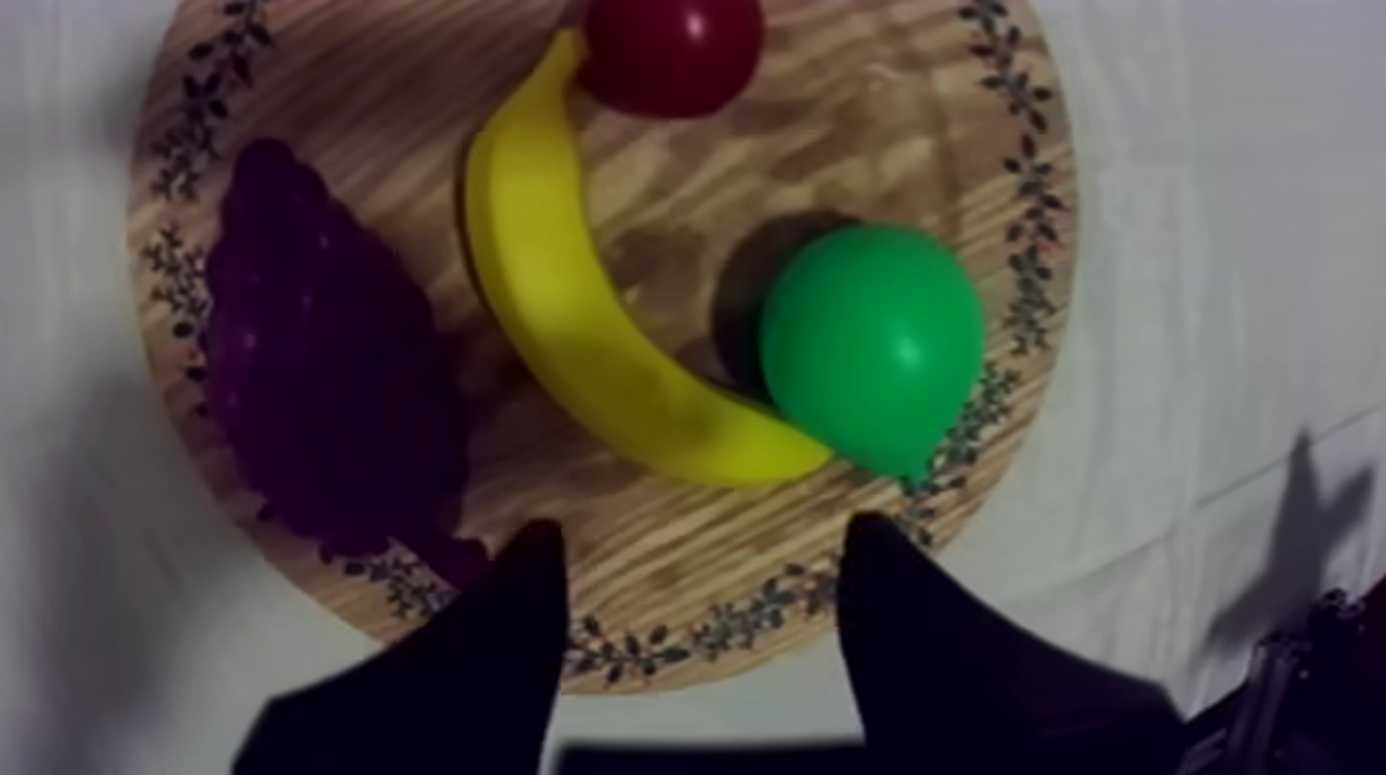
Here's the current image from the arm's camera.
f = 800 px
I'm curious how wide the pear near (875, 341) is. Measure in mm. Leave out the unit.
65

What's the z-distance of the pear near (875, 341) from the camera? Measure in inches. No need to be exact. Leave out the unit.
8

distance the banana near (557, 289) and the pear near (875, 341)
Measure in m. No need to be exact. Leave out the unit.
0.09

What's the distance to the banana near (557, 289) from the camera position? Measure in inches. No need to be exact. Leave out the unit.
8

